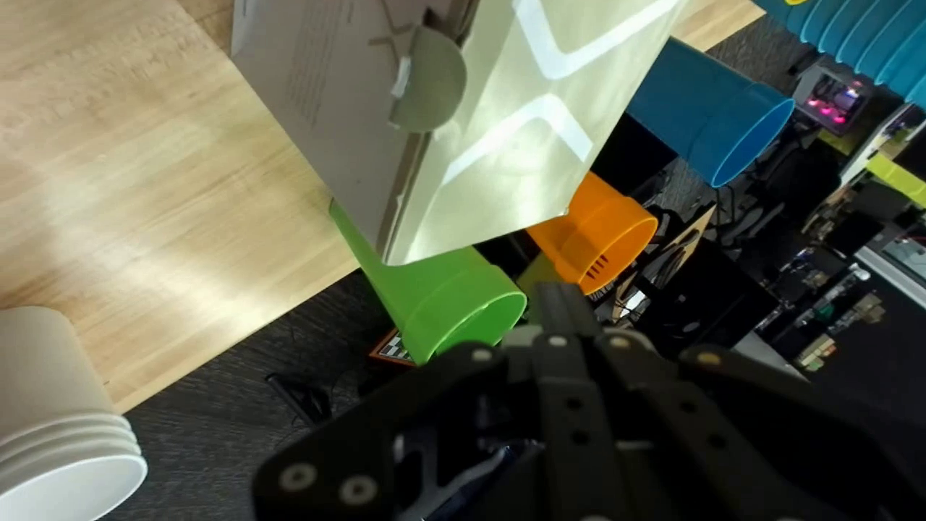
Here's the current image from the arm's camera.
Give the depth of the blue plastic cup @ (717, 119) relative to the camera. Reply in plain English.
I'd say 0.422 meters.
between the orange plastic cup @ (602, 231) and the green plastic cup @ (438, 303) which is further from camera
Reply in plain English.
The orange plastic cup is the farther one.
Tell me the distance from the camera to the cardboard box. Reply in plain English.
It's 0.166 meters away.
